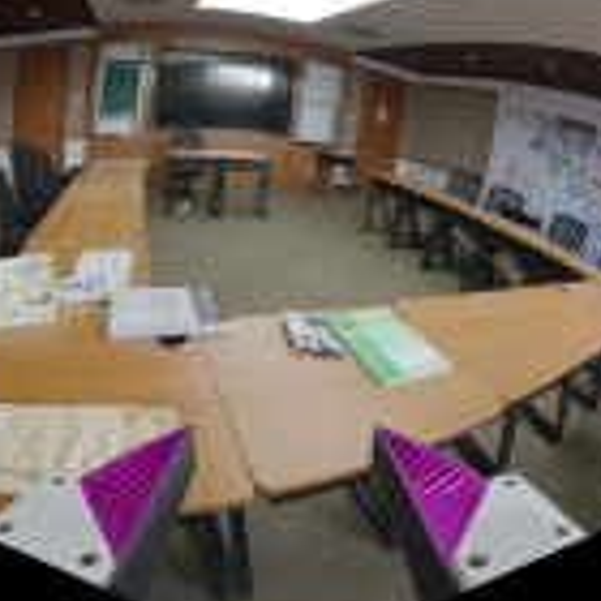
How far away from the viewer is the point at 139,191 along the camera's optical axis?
1982 mm

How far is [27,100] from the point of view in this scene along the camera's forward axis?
3898mm

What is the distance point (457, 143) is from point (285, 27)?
3.58 m

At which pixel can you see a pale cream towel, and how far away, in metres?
[49, 444], 0.443 metres

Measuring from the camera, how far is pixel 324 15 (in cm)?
363.6

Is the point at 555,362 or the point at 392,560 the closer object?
the point at 555,362

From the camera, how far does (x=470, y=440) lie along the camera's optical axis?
64.24 inches

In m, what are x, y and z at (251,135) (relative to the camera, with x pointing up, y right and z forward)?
(2.718, -0.798, 5.739)

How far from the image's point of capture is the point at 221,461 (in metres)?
0.53

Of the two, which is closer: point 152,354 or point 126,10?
point 152,354

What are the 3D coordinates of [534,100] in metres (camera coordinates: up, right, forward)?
(3.012, 3.627, 4.284)

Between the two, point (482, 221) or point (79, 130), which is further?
point (79, 130)

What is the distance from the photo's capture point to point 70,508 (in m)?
0.07

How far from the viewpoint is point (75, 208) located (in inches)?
61.79

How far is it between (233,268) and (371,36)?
4125 millimetres

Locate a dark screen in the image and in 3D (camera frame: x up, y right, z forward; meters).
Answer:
(221, 88), at (3.325, -1.223, 5.127)

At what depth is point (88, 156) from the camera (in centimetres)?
478.1

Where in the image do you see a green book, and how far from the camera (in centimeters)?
(384, 345), 89.1 centimeters

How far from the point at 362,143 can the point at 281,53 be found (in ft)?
7.88

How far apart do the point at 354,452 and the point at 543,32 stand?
4115 mm
